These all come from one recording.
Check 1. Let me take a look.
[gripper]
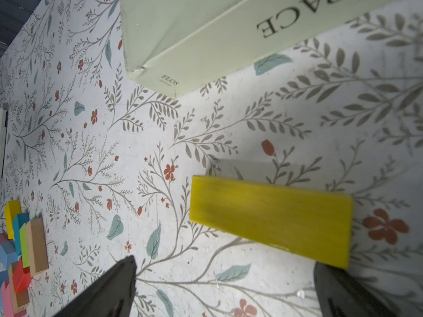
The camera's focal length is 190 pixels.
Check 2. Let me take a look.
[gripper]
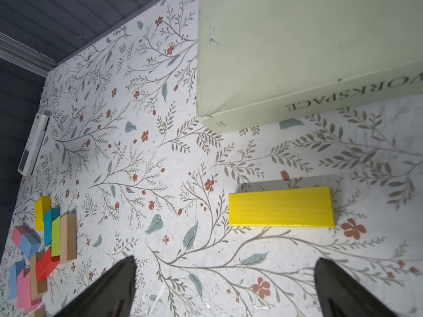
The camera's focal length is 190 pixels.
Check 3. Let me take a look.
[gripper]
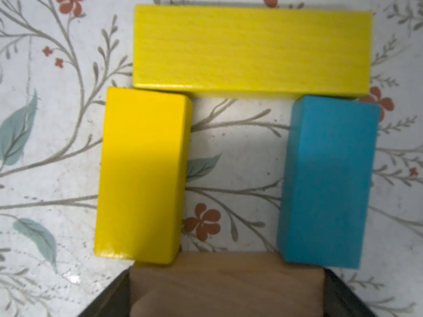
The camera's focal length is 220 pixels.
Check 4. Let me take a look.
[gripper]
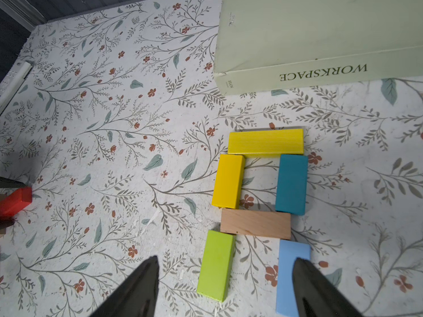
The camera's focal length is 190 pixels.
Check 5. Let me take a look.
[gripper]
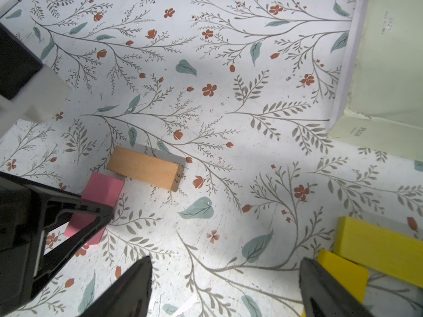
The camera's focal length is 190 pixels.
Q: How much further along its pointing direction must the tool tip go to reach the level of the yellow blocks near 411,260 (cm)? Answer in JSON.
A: {"result_cm": 2.9}
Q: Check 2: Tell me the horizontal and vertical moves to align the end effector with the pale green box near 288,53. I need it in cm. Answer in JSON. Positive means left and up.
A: {"left_cm": -4.8, "up_cm": 9.2}
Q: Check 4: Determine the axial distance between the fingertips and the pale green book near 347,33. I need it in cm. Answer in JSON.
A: {"result_cm": 19.1}
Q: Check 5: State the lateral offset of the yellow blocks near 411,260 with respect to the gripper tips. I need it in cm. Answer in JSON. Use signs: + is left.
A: {"left_cm": -12.9}
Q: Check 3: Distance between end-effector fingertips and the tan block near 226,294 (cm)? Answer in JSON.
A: {"result_cm": 1.3}
